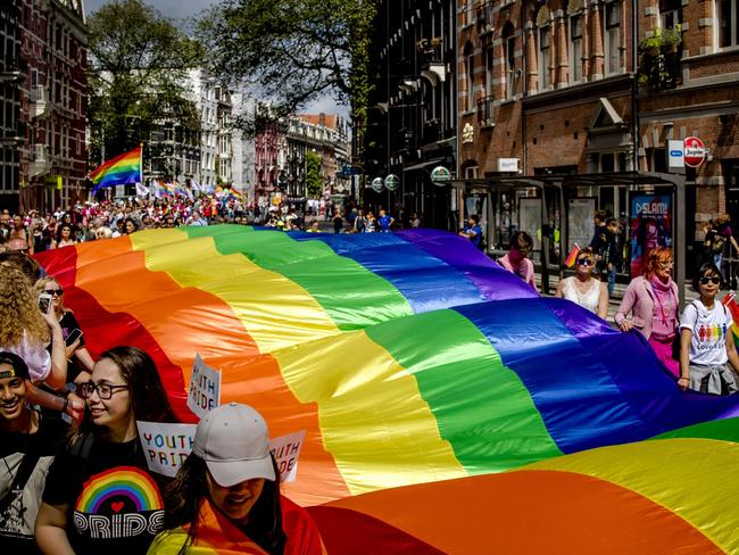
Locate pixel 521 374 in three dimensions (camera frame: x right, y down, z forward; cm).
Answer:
(103, 66, 729)

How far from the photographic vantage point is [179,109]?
7225 centimetres

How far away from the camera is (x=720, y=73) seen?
72.3ft

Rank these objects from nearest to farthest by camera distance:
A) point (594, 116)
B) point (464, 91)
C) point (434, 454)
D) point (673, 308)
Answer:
point (434, 454), point (673, 308), point (594, 116), point (464, 91)

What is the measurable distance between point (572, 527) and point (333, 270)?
263 inches

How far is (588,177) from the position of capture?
1973 centimetres

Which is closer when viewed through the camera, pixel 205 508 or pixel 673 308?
pixel 205 508

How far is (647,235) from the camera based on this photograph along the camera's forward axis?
19.5 m

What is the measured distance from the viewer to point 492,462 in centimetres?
624

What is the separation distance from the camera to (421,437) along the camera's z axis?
6477mm

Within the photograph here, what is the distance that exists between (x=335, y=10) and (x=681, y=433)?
127 feet

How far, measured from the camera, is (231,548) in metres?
3.23

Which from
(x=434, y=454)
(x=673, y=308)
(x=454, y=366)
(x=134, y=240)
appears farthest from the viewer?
(x=134, y=240)

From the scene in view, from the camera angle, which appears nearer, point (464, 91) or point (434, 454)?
point (434, 454)

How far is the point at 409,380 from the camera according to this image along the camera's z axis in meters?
7.34

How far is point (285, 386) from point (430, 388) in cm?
114

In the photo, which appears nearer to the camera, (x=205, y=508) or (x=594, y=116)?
(x=205, y=508)

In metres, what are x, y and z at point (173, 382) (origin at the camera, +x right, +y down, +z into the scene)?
(-1.50, 0.80, 8.19)

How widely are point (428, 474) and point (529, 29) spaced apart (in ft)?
88.4

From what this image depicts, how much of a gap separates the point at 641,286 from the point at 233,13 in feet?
118

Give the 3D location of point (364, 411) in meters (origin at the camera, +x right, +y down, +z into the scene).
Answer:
(-0.03, 0.85, 6.79)

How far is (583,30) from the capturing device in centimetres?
2759

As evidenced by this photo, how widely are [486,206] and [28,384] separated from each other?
2221 cm
